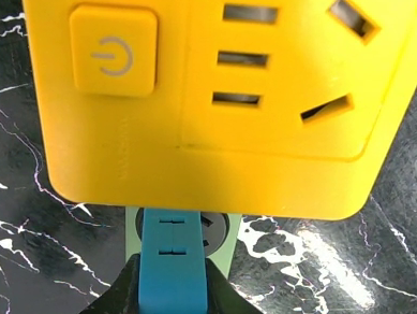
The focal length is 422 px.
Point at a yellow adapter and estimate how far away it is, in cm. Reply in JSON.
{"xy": [228, 69], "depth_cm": 6.2}
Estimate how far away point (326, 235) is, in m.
0.205
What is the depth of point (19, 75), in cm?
16.0
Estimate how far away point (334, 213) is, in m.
0.078
